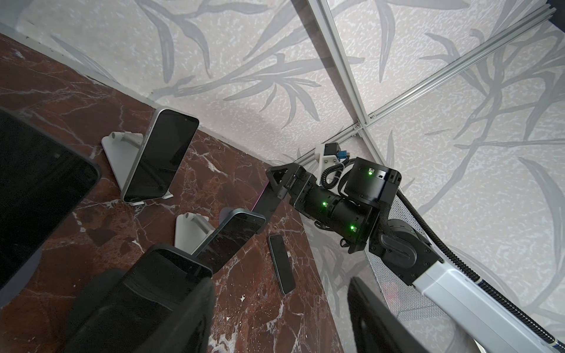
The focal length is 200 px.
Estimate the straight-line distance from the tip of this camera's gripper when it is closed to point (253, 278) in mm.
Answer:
409

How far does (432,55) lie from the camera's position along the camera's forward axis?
62.4 cm

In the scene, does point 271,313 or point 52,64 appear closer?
point 52,64

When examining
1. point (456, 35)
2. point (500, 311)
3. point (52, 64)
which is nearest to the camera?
point (500, 311)

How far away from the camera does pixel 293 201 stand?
0.350 meters

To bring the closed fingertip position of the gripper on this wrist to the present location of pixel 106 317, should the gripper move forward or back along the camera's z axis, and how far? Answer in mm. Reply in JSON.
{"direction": "forward", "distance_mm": 92}

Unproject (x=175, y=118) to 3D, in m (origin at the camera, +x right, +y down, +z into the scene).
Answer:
(-0.148, -0.075, 0.277)

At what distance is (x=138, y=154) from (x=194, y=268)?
0.551ft

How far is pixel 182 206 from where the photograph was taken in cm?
38.9

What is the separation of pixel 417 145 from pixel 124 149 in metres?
0.839

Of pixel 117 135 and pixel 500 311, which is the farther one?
pixel 117 135

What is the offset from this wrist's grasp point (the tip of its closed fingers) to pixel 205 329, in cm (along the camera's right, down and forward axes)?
(-3.2, 1.1, -0.9)

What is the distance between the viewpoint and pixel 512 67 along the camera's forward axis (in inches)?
24.08

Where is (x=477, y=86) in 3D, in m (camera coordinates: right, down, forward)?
(0.642, -0.274, 0.649)

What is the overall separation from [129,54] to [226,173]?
30.4cm

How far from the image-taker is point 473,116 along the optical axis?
2.099 feet

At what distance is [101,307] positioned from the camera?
7.17 inches

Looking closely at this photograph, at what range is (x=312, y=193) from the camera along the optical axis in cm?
35.9

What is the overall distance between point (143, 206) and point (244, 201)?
0.263m

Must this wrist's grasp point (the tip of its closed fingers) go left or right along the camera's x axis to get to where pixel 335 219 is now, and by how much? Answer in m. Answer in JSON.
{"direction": "right", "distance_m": 0.090}

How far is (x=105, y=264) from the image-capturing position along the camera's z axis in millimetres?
258

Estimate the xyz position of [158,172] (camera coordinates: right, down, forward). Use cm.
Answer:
(-19.1, -0.5, 30.8)

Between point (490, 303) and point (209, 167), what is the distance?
53.9 cm

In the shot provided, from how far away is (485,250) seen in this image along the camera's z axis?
56.5 centimetres

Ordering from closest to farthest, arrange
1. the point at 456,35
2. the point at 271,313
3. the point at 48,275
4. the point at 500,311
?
1. the point at 48,275
2. the point at 500,311
3. the point at 271,313
4. the point at 456,35

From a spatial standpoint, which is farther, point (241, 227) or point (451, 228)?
point (451, 228)

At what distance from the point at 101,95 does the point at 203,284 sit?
16.88 inches
